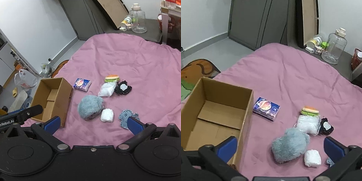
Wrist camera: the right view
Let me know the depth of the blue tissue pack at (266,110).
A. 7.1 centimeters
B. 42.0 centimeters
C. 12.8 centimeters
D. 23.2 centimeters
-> B.
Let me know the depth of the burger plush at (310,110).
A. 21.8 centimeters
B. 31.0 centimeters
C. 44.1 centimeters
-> C.
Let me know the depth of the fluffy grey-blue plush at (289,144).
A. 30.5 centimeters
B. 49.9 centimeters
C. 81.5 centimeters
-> A.
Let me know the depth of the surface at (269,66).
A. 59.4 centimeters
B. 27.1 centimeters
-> A.
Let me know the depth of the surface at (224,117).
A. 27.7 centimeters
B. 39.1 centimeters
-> B.
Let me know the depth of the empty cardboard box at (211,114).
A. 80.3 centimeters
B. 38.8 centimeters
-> B.
